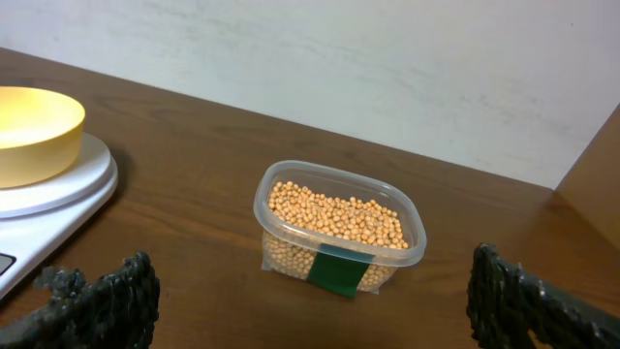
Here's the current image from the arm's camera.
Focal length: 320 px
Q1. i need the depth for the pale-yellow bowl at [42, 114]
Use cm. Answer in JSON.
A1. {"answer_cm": 31.0}

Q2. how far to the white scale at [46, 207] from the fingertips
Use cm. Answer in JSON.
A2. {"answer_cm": 27.4}

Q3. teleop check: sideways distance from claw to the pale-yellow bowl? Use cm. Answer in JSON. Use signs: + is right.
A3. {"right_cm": -26.6}

